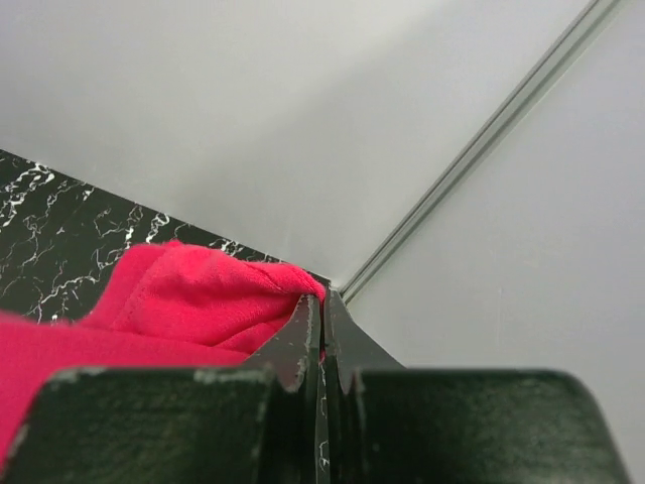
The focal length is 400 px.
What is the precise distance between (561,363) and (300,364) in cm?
42.5

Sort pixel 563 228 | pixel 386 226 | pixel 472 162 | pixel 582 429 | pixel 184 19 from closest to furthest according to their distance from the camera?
pixel 582 429
pixel 563 228
pixel 184 19
pixel 472 162
pixel 386 226

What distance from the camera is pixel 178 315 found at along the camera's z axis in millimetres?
164

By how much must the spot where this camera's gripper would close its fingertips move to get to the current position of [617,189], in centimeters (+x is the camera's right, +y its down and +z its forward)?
(32.1, -8.2, 27.9)

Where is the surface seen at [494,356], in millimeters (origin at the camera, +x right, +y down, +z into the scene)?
(208, 136, 486)

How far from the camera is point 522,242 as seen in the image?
20.19 inches

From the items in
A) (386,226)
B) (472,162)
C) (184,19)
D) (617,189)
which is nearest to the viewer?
(617,189)

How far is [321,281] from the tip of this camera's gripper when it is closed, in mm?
725

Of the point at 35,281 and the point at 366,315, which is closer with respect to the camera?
the point at 35,281

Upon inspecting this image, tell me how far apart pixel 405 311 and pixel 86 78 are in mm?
637

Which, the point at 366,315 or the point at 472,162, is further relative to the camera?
the point at 366,315

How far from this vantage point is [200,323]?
0.534 feet

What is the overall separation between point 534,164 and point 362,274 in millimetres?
416

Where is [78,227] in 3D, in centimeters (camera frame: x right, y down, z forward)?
(-41.4, -3.2, 65.2)

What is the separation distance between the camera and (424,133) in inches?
25.87

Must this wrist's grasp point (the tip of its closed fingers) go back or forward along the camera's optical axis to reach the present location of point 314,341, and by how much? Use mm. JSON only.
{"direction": "back", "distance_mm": 52}

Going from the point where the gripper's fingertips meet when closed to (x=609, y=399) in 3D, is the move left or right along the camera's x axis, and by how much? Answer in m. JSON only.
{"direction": "right", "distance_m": 0.261}

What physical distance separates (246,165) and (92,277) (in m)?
0.307

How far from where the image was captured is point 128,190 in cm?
73.7

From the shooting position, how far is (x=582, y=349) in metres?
0.395

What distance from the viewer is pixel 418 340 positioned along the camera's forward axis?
63.0cm

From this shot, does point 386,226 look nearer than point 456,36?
No

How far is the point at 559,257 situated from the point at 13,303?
2.286 feet

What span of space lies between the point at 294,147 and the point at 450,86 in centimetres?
26.8

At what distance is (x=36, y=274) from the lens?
0.563 m

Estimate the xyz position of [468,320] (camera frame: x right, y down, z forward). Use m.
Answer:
(0.198, 0.103, 0.550)

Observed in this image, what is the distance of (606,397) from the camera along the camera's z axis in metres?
0.360
